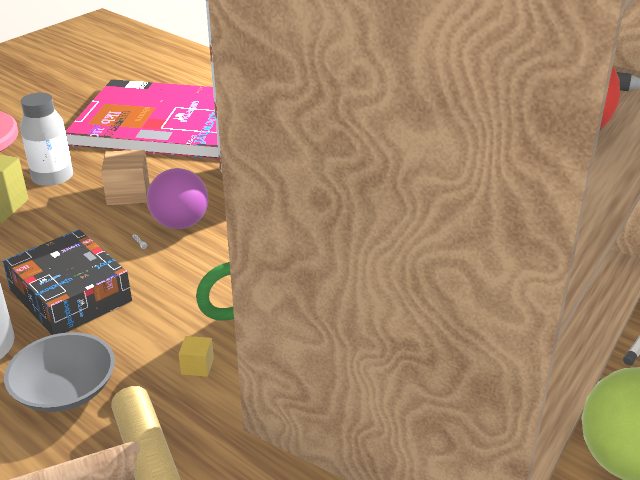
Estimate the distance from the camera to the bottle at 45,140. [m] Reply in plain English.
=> It's 0.860 m away.
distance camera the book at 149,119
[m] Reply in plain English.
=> Estimated at 0.974 m.
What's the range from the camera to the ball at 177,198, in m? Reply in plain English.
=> 0.786 m.
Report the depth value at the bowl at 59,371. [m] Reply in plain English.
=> About 0.661 m.
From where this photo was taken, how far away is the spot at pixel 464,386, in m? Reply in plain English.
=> The camera is 0.478 m from the spot at pixel 464,386.
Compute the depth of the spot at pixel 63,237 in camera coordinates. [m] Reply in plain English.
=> That's 0.756 m.
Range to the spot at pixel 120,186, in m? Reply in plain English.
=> Its depth is about 0.846 m.
